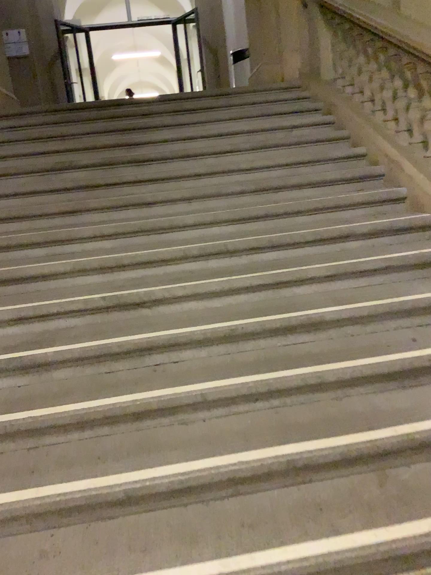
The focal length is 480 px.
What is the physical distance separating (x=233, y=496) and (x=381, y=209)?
7.07 ft

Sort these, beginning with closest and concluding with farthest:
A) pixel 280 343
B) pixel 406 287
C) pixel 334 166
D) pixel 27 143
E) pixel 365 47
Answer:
pixel 280 343
pixel 406 287
pixel 334 166
pixel 365 47
pixel 27 143

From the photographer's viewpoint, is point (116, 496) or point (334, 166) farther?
point (334, 166)

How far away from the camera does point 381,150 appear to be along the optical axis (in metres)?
3.57

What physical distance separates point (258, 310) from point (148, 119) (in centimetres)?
294

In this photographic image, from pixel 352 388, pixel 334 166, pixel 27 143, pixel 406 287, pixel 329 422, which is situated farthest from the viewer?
pixel 27 143

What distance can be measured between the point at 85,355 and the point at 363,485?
1.34 m

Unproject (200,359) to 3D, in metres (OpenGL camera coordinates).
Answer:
(-0.07, -0.37, -2.25)

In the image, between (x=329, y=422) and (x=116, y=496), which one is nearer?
(x=116, y=496)

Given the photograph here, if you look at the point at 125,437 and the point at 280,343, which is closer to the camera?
the point at 125,437

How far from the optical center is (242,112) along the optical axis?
4.61 meters

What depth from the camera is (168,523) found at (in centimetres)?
168

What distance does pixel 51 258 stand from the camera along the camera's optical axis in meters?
2.92

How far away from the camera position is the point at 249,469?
5.71ft

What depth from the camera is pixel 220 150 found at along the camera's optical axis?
4.02m

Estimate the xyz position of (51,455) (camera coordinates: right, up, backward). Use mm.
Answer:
(-646, -693, -1896)

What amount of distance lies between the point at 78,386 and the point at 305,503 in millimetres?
1073

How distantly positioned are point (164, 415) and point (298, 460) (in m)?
0.60

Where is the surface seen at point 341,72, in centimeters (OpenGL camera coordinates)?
(119, 196, -448)

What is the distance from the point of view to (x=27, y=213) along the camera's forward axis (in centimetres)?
329

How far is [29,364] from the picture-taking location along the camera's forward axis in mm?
2252

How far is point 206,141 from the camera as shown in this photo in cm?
417

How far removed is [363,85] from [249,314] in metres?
2.58
